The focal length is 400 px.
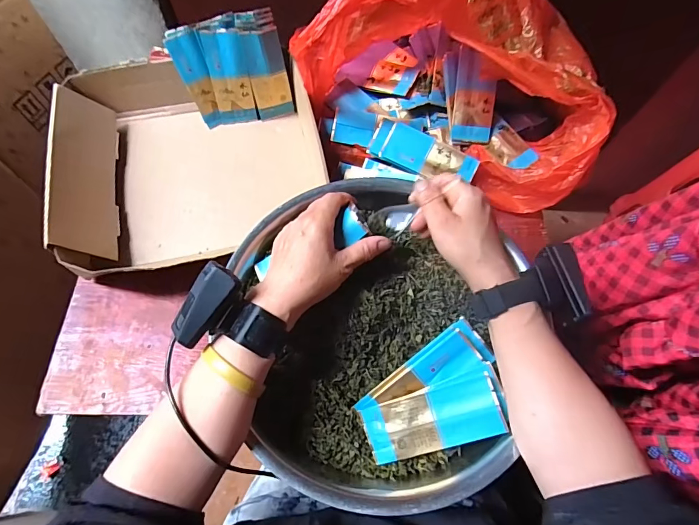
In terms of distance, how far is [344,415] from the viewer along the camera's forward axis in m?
0.41

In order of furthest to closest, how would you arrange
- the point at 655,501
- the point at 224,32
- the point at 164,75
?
the point at 164,75, the point at 224,32, the point at 655,501

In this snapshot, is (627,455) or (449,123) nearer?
(627,455)

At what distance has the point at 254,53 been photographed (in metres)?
0.56

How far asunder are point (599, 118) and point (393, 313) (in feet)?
1.12

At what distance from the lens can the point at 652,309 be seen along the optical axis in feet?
1.29

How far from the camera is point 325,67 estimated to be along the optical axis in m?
0.55

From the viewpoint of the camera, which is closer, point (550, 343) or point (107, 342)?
point (550, 343)

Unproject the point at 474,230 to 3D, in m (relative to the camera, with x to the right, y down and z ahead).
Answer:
(0.114, -0.029, 0.359)

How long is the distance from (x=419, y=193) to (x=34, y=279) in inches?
31.93

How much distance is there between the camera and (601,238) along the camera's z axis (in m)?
0.48

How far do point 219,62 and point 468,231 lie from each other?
1.436 ft

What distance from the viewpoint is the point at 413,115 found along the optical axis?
59.0 cm

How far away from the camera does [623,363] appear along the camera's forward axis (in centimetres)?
42.1

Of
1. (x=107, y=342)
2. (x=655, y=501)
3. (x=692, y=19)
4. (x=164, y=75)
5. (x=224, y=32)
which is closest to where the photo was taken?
(x=655, y=501)

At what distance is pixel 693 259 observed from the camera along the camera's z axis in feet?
1.11

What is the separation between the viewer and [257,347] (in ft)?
1.10

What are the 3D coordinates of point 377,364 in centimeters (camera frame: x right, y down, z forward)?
(3.0, 11.0, 42.6)

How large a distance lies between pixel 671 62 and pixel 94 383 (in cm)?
107.5

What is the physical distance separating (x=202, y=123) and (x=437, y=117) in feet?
1.18

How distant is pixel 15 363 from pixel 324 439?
71.6 cm

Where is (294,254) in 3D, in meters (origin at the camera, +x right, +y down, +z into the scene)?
(-0.051, -0.007, 0.366)

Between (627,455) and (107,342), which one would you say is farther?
(107,342)
